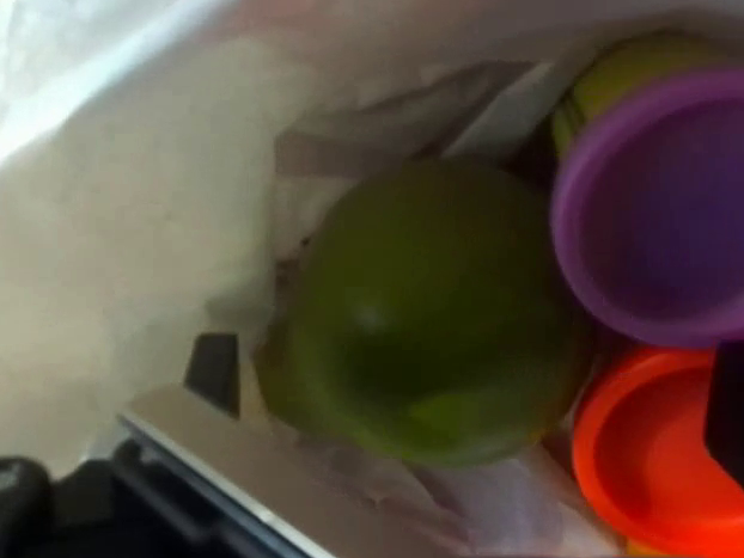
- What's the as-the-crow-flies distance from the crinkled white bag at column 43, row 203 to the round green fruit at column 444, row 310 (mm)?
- approximately 72 mm
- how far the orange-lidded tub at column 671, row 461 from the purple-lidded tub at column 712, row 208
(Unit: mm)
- approximately 58 mm
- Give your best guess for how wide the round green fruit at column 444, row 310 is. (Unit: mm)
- approximately 59 mm
